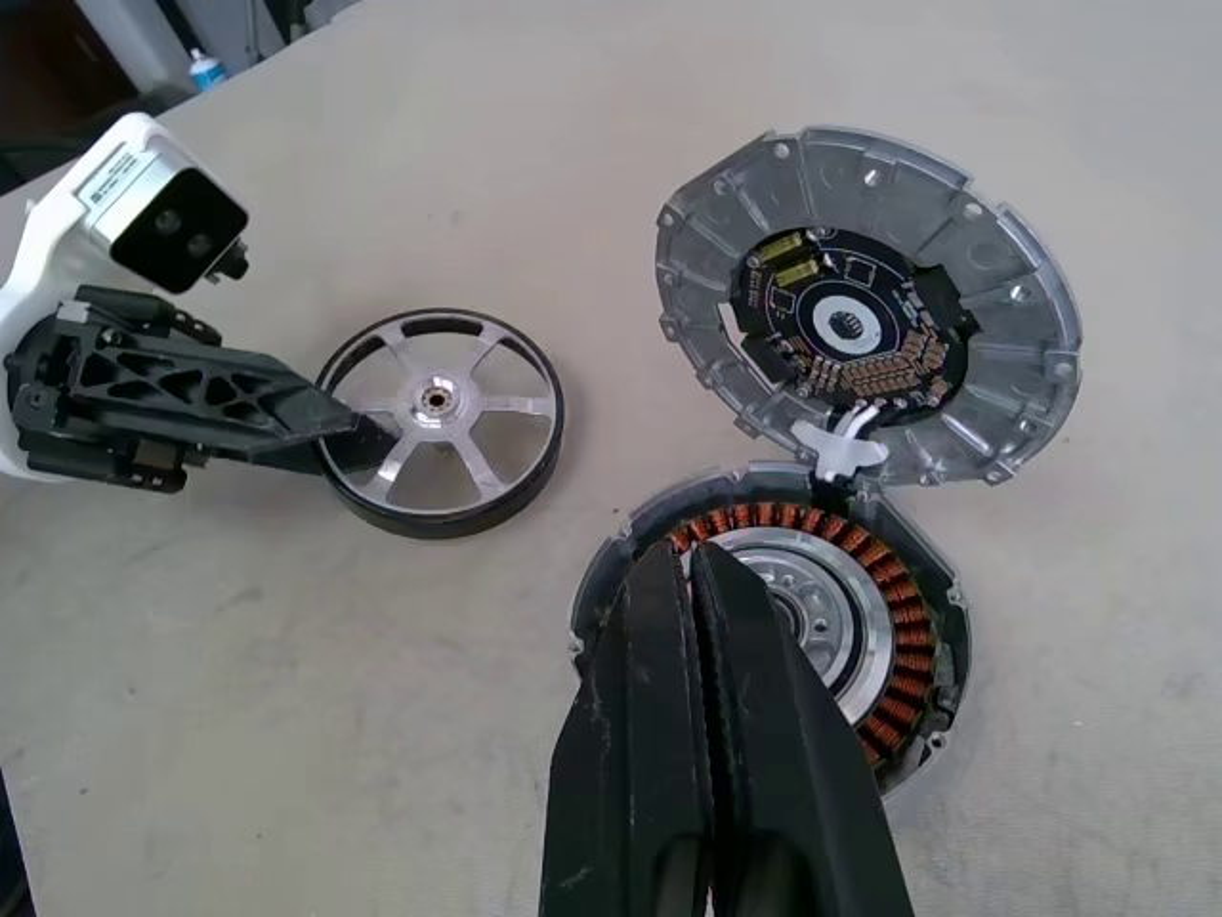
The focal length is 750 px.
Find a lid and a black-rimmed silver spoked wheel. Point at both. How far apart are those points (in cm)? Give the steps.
Lid: at (881, 319), depth: about 15.1 cm
Black-rimmed silver spoked wheel: at (464, 392), depth: about 25.4 cm
Difference across the image: about 10.2 cm
Depth difference = 25.4 - 15.1 = 10.3 cm
Total distance = sqrt(difference across the image^2 + depth difference^2) = sqrt(10.2^2 + 10.3^2) = 14.5 cm
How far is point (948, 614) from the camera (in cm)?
16.3
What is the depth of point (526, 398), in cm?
26.1
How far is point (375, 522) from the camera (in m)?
0.243
